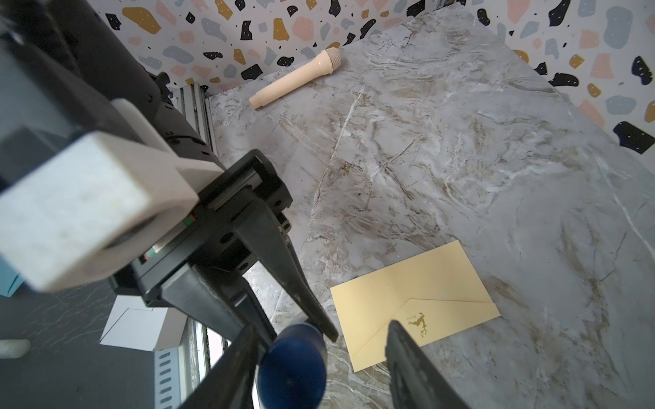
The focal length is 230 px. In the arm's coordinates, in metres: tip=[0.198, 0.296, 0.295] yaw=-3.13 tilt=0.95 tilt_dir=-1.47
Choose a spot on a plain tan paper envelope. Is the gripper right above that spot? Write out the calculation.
Plain tan paper envelope: at (428, 291)
Spot straight below the gripper: (321, 333)
Gap right in the picture ≈ 0.129 m
Gap up in the picture ≈ 0.048 m
Picture right, in the arm's axes = (cos(yaw), sin(yaw)) = (cos(-3.13), sin(-3.13)) = (-1.000, -0.012)
Picture up, in the arm's axes = (-sin(yaw), cos(yaw)) = (0.012, -1.000)
Move = gap right × picture right + gap up × picture up = 0.129 × (-1.000, -0.012) + 0.048 × (0.012, -1.000) = (-0.128, -0.050) m
New position = tip + move = (0.198, 0.296) + (-0.128, -0.050) = (0.070, 0.246) m
Distance to move = √((-0.128)² + (-0.050)²) = 0.137 m
Lined up (within 0.02 m)? 0.137 ≥ 0.02, so no
